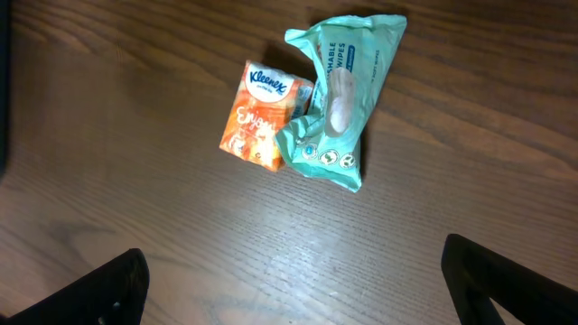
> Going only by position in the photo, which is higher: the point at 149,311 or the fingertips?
The fingertips
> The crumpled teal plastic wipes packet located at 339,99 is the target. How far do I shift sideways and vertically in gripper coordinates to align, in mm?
33 millimetres right / 29 millimetres up
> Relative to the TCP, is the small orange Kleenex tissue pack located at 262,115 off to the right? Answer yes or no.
No
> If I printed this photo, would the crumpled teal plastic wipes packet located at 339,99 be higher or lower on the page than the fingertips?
Higher
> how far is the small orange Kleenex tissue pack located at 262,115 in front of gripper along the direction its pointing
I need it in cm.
13.9 centimetres
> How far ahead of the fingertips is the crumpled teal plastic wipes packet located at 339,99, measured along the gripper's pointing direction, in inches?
4.6 inches
